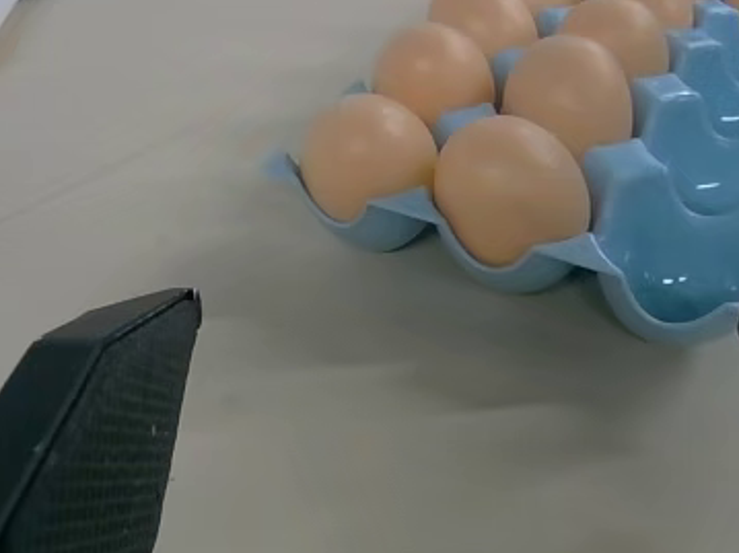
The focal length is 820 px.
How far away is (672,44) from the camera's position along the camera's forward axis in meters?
0.283

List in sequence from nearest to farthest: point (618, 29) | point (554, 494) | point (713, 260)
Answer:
point (554, 494) → point (713, 260) → point (618, 29)

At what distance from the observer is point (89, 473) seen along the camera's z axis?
0.071 meters

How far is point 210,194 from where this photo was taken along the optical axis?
0.925 feet

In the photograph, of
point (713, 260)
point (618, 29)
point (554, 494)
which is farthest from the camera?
point (618, 29)

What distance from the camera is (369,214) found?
0.220 metres

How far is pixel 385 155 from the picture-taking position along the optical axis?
0.719 ft

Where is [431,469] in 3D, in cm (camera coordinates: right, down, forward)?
(1.4, 4.4, 18.4)

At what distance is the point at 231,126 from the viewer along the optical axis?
12.66 inches

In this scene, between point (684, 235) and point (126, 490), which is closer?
point (126, 490)

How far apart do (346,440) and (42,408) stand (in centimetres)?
12.9

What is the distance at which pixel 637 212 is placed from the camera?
0.707 feet

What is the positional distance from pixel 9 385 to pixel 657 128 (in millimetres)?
217

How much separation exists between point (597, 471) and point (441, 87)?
0.130 meters

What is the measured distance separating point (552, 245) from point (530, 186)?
0.056 feet

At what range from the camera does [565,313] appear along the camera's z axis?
0.750ft

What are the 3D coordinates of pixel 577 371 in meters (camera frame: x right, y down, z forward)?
(0.054, 0.025, 0.209)

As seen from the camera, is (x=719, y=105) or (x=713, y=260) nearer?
(x=713, y=260)

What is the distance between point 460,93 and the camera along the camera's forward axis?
0.836 feet

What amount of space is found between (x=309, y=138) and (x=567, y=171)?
7.1cm

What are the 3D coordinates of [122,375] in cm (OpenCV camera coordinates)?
(-2.4, 0.9, 7.9)

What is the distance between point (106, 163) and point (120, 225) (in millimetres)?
43

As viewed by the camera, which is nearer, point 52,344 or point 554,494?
point 52,344
